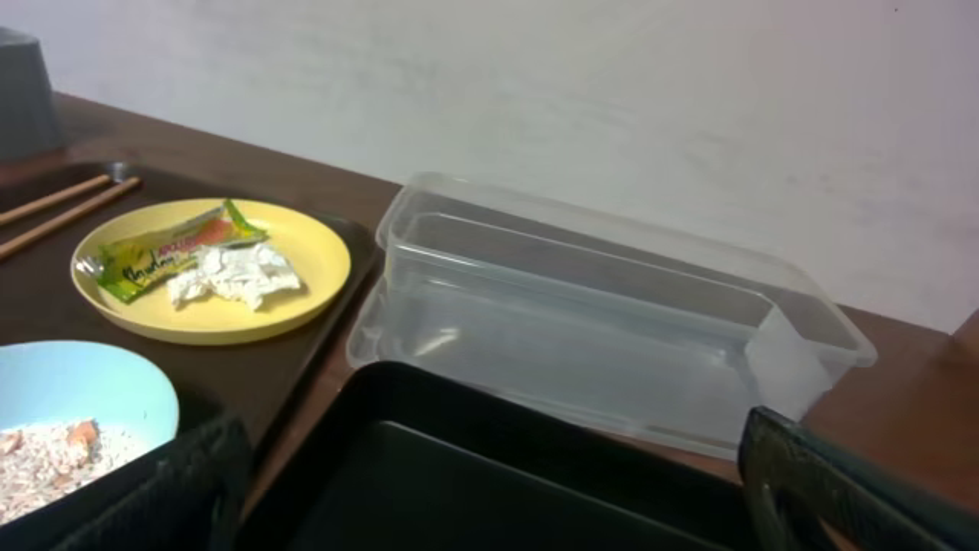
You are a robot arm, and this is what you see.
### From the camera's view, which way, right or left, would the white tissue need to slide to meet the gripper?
right

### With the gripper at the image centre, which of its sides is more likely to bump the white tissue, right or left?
left

